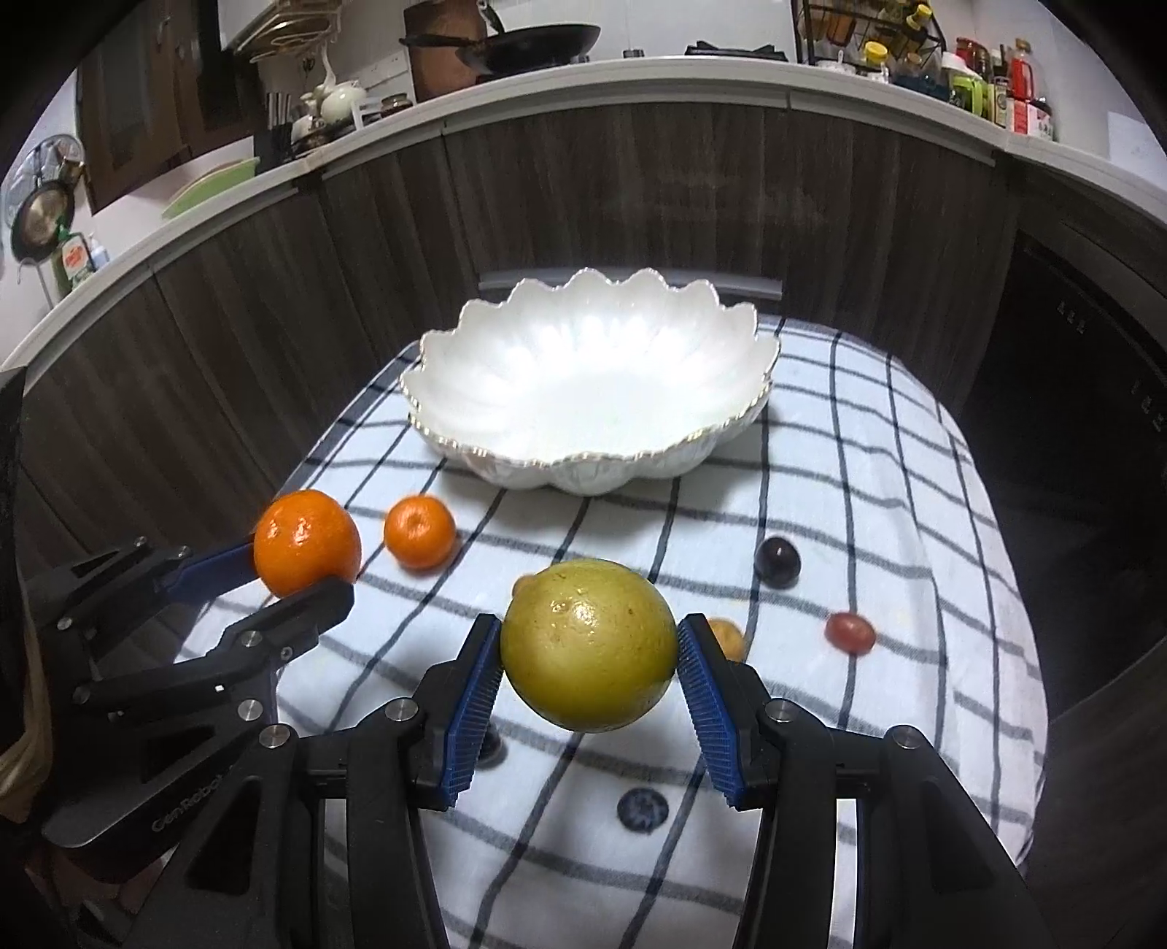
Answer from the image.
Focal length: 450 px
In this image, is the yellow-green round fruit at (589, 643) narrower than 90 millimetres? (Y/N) Y.
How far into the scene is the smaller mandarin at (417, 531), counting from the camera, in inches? About 10.1 inches from the camera.
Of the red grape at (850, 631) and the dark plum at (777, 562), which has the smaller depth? Looks like the red grape.
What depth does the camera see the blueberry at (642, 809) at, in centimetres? The depth is 15.5 centimetres.
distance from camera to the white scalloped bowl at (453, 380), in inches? Roughly 14.2 inches.
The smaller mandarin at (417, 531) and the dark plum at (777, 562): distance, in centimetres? Just about 20.7 centimetres.
